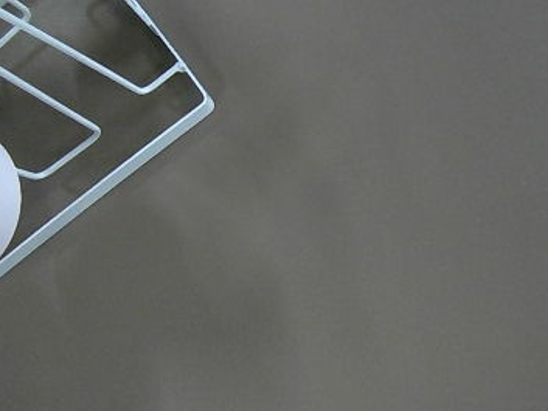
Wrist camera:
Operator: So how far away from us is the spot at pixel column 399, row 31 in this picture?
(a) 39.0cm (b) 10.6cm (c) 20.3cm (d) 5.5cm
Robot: (a)
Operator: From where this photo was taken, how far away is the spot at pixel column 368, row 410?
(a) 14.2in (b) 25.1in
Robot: (a)
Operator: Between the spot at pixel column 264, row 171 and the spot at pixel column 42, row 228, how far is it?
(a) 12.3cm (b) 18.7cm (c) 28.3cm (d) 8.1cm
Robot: (a)
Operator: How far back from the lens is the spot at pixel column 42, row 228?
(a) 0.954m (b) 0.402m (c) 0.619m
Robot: (b)
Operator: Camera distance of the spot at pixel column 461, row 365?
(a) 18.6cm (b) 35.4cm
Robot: (b)
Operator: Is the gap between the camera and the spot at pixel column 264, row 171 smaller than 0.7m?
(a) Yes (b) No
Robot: (a)
